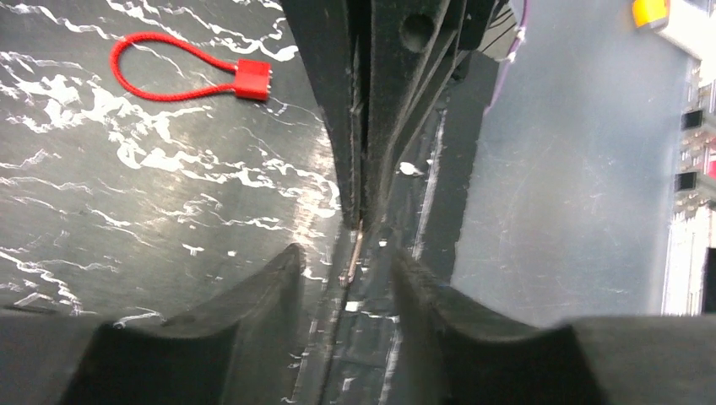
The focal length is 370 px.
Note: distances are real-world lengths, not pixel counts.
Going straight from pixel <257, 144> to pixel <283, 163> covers 31 millimetres.
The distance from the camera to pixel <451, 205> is 432 millimetres.
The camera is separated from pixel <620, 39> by 567 millimetres.
